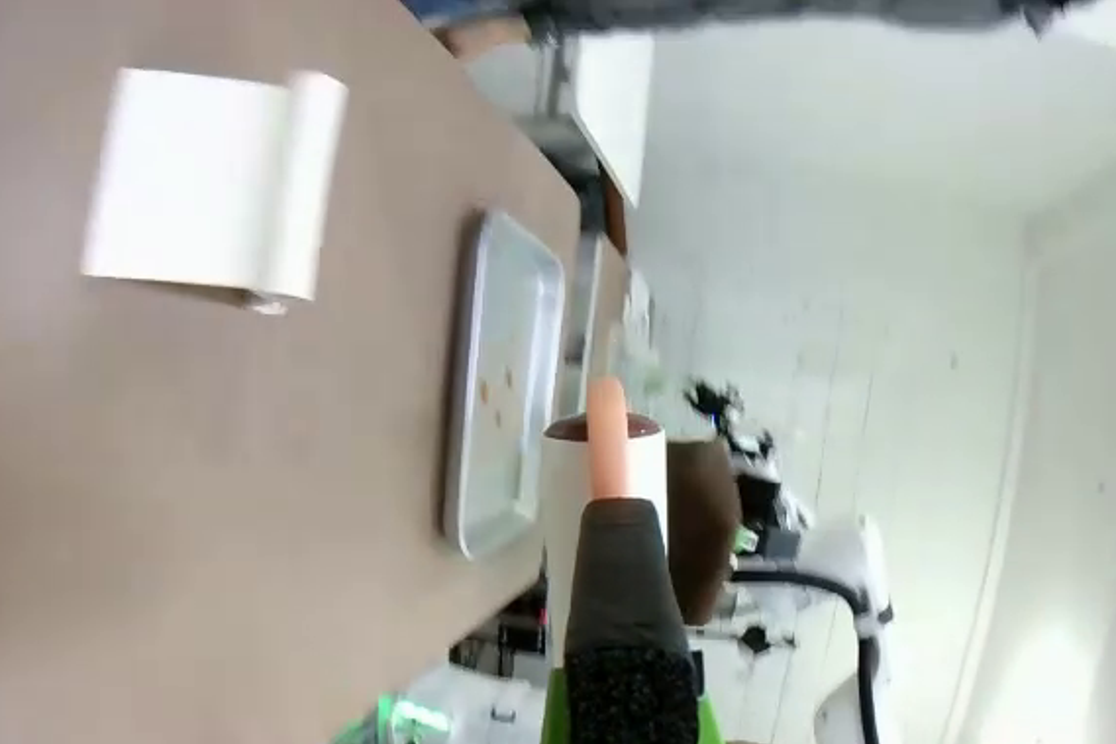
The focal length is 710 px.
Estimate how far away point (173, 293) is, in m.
0.33
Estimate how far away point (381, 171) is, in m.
0.50
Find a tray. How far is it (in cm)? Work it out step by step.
Location: (516, 279)
Endpoints: (484, 554), (523, 228)
Apparent size = sqrt((523 - 484)^2 + (554 - 228)^2) = 328 px
Real size ≈ 37.0 cm
Depth = focal length * real size / apparent size = 710 * 37.0 / 328 = 80.1 cm
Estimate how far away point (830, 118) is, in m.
2.85
